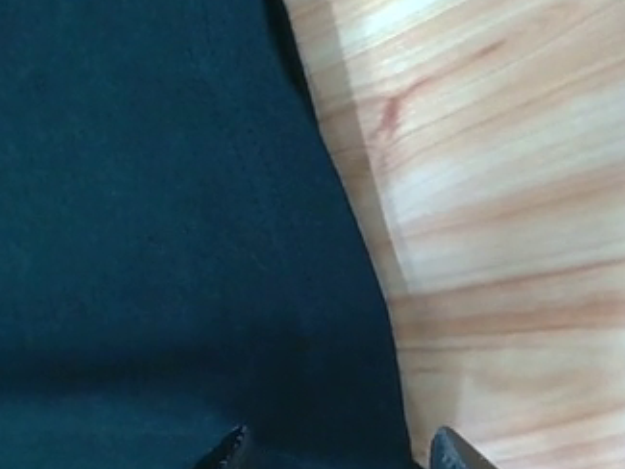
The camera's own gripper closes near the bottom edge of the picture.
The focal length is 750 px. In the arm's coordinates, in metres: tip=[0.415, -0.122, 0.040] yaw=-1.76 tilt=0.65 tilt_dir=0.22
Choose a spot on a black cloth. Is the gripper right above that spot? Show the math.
Black cloth: at (52, 241)
Going straight down, the gripper lands at: (370, 416)
Offset right in the image: about -0.079 m
Offset up in the image: about 0.037 m
Image right, in the arm's axes = (cos(yaw), sin(yaw)) = (cos(-1.76), sin(-1.76)) = (-0.188, -0.982)
Image up, in the arm's axes = (-sin(yaw), cos(yaw)) = (0.982, -0.188)
Move = offset right * image right + offset up * image up = -0.079 * (-0.188, -0.982) + 0.037 * (0.982, -0.188) = (0.051, 0.071) m
New position = tip + move = (0.415, -0.122) + (0.051, 0.071) = (0.466, -0.051) m
Distance to move = sqrt(0.051^2 + 0.071^2) = 0.087 m
Lined up (within 0.02 m)? 0.087 >= 0.02, so no
